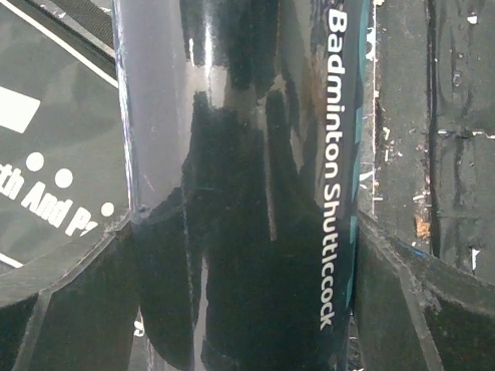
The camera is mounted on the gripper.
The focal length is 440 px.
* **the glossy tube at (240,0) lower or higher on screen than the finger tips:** higher
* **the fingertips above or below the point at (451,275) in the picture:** above
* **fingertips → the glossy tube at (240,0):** 81 millimeters
